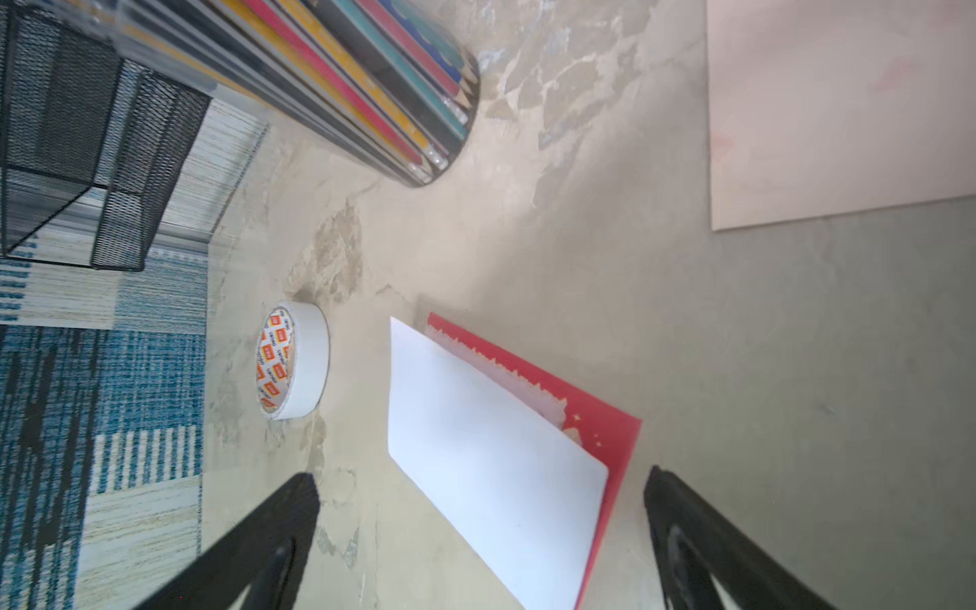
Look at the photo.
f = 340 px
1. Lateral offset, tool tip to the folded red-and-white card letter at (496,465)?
right 0.3 inches
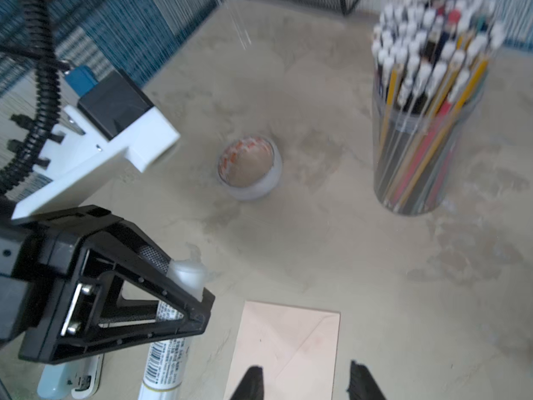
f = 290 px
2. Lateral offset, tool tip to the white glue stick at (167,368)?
left 3.5 inches
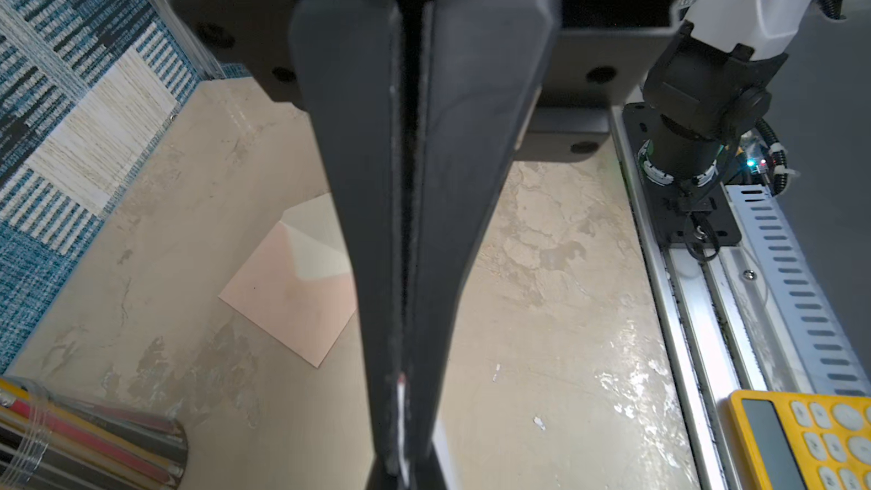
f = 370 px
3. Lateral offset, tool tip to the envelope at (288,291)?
left 5.2 inches
